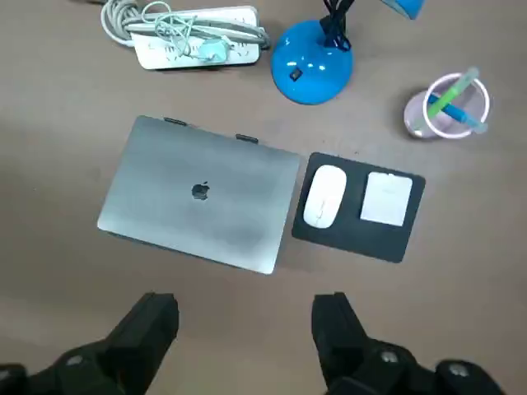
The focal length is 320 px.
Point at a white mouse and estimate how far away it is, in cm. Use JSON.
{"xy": [324, 195], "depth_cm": 55.2}
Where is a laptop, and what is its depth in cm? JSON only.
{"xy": [202, 193], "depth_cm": 53.9}
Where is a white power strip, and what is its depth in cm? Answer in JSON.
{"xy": [193, 41], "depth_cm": 49.2}
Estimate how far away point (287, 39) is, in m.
0.53
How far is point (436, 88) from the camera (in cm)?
46.1
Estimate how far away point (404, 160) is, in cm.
55.3
